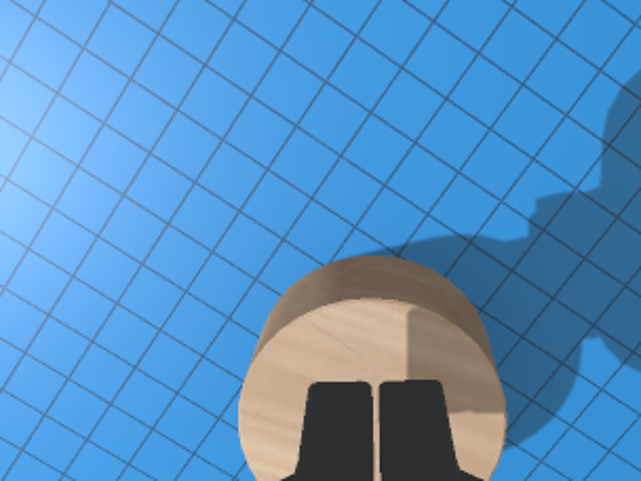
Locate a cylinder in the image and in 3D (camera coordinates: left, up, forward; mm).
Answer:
(372, 342), at (-9, -17, 142)

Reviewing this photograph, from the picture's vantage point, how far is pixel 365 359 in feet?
0.469

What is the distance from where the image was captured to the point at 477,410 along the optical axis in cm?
14.4

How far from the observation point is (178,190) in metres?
0.161

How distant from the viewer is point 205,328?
169mm

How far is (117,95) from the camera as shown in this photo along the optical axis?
156 mm

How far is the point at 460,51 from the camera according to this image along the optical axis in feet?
0.487

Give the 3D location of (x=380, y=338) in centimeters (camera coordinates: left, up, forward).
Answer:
(-1.0, -1.6, 14.1)

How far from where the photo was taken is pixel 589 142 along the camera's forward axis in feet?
0.498

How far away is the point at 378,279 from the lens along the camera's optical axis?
14.9 centimetres

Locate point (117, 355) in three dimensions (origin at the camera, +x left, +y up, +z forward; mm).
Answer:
(41, -23, 172)
